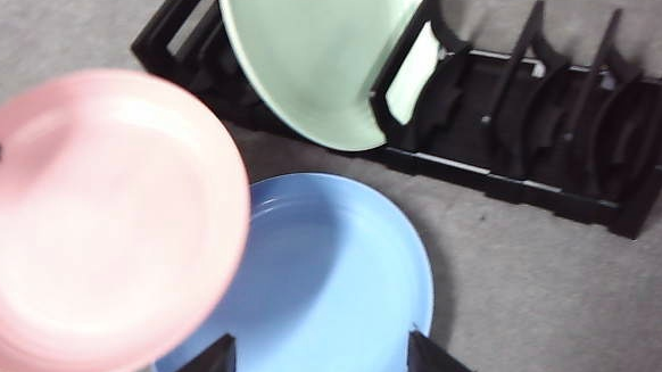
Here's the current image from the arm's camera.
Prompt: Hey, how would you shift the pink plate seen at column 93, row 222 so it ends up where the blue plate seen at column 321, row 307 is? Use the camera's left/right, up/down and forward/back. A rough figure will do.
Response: 14cm to the right, then 6cm down, then 3cm forward.

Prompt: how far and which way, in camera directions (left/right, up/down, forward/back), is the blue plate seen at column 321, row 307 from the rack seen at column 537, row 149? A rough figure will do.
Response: 15cm to the left, then 11cm down, then 0cm forward.

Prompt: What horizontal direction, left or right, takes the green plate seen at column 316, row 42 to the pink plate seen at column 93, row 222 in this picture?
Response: Left.

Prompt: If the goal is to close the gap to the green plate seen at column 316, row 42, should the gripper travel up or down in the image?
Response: Up.

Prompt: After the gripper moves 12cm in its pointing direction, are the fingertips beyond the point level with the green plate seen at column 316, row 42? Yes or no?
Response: No.

